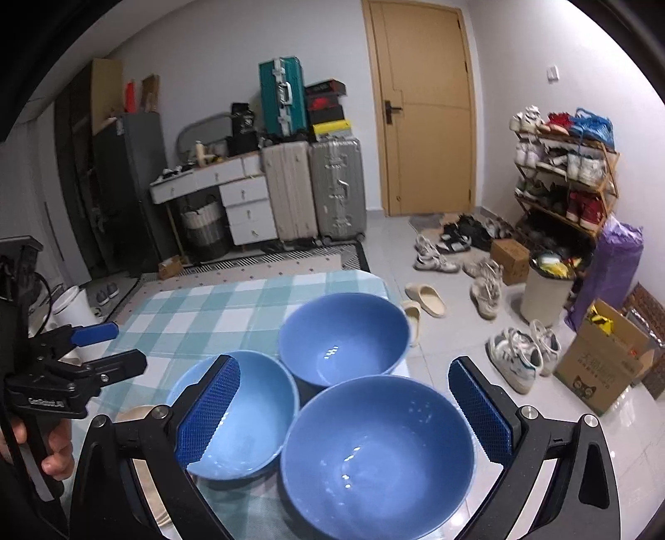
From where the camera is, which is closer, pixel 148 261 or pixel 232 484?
pixel 232 484

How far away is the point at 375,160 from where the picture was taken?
7.541 ft

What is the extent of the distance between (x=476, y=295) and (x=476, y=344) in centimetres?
33.2

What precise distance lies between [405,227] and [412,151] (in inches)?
32.46

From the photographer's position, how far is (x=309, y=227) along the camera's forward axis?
2.028m

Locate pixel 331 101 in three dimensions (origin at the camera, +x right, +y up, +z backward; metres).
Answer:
(-0.105, 1.482, -1.644)

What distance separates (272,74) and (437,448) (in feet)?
7.282

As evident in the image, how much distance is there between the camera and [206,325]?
547 millimetres

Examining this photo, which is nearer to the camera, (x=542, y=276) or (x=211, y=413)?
(x=211, y=413)

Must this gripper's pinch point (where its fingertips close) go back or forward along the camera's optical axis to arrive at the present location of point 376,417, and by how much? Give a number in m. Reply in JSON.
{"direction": "forward", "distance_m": 0.155}

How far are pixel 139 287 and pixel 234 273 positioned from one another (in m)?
1.117

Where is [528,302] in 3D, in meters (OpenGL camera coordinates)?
(0.971, -0.084, -1.089)

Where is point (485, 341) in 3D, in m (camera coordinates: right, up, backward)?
(0.667, -0.262, -1.058)

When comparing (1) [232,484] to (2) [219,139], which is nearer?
(1) [232,484]

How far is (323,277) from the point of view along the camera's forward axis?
67.6 cm

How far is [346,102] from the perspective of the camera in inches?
77.16

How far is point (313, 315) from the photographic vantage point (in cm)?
42.7

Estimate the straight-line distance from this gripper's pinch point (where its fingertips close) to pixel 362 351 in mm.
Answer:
305

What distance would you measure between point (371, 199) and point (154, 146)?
2406 millimetres

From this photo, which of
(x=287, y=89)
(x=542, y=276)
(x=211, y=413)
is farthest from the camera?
(x=287, y=89)

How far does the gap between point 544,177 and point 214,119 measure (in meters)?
2.832

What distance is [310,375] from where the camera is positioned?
14.50 inches

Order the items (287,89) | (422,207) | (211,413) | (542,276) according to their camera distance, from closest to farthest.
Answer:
(211,413)
(542,276)
(287,89)
(422,207)

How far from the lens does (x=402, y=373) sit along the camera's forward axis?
398mm

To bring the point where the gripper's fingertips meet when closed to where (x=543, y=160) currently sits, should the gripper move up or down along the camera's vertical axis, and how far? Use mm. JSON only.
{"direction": "up", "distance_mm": 833}

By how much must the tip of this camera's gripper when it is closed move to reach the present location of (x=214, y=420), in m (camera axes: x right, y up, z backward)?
(-0.052, -0.015, 0.050)

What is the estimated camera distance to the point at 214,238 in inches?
80.60
